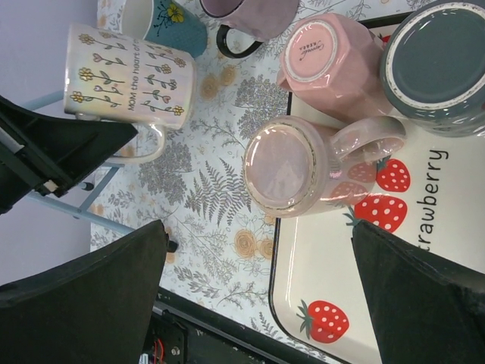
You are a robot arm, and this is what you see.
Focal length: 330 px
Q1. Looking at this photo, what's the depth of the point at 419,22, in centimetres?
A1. 22.3 centimetres

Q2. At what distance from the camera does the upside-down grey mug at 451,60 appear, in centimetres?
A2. 21.0 centimetres

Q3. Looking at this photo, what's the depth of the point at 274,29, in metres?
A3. 0.399 metres

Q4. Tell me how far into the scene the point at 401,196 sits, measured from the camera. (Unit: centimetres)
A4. 31.2 centimetres

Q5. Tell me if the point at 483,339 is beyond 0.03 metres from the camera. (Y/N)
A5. Y

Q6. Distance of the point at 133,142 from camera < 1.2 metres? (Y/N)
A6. Y

